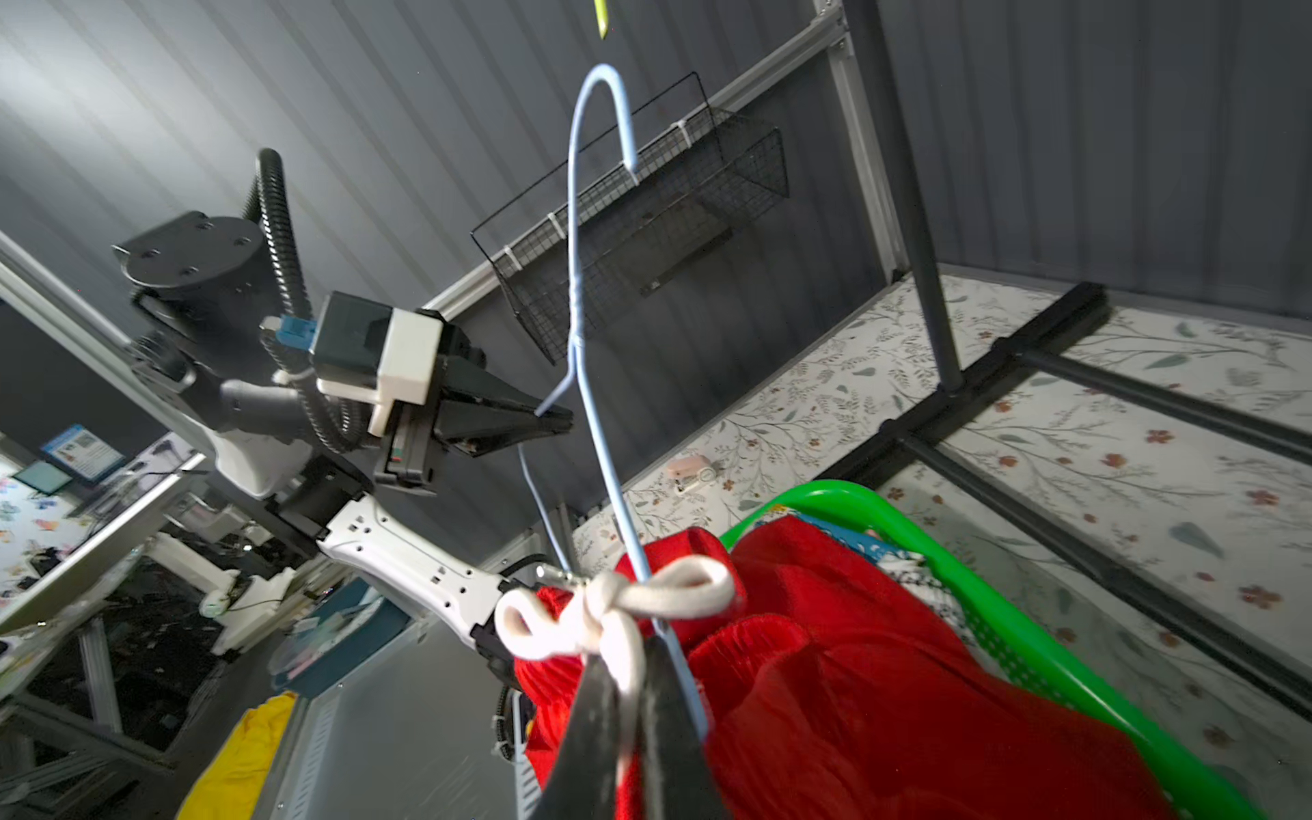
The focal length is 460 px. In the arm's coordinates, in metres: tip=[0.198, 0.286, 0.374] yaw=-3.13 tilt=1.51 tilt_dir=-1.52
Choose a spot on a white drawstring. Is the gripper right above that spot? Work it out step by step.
White drawstring: at (640, 603)
Where the gripper would land: (639, 664)
Gap right in the image ~ 0.007 m
Gap up in the image ~ 0.003 m
Image right, in the arm's axes = (cos(yaw), sin(yaw)) = (cos(-3.13), sin(-3.13)) = (-1.000, -0.012)
Image up, in the arm's axes = (-sin(yaw), cos(yaw)) = (0.012, -1.000)
Move = gap right * image right + gap up * image up = 0.007 * (-1.000, -0.012) + 0.003 * (0.012, -1.000) = (-0.007, -0.003) m
New position = tip + move = (0.198, 0.286) + (-0.007, -0.003) = (0.191, 0.283) m
Length of the move = sqrt((-0.007)**2 + (-0.003)**2) = 0.008 m
Lined up (within 0.02 m)? 0.008 < 0.02, so yes
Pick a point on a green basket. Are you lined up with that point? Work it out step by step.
Green basket: at (831, 490)
Where the gripper would land: (639, 664)
Gap right in the image ~ 0.066 m
Gap up in the image ~ 0.273 m
Image right, in the arm's axes = (cos(yaw), sin(yaw)) = (cos(-3.13), sin(-3.13)) = (-1.000, -0.012)
Image up, in the arm's axes = (-sin(yaw), cos(yaw)) = (0.012, -1.000)
Move = gap right * image right + gap up * image up = 0.066 * (-1.000, -0.012) + 0.273 * (0.012, -1.000) = (-0.063, -0.274) m
New position = tip + move = (0.198, 0.286) + (-0.063, -0.274) = (0.135, 0.012) m
Length of the move = sqrt((-0.063)**2 + (-0.274)**2) = 0.281 m
Lined up (within 0.02 m)? 0.281 >= 0.02, so no
